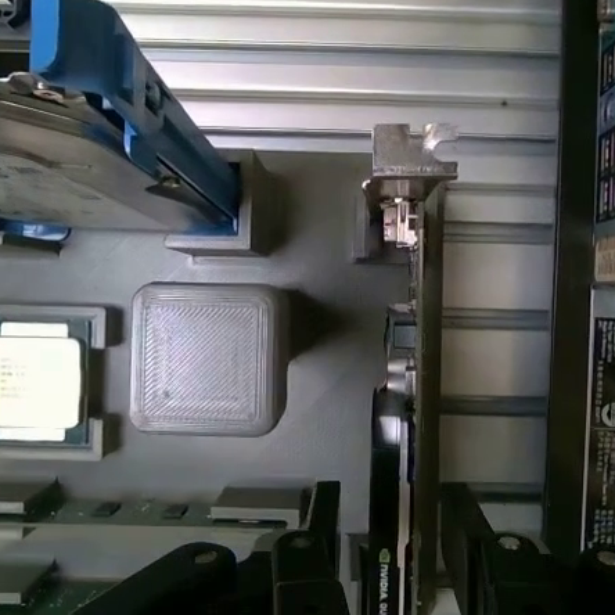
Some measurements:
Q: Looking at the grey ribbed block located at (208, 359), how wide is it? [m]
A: It measures about 0.029 metres.
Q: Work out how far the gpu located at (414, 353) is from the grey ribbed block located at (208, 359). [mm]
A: Somewhere around 83 millimetres.
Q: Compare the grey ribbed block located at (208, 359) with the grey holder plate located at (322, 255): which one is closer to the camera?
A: The grey ribbed block is in front.
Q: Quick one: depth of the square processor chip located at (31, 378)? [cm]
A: Close to 22.5 centimetres.
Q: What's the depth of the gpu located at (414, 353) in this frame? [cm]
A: About 16.9 centimetres from the camera.
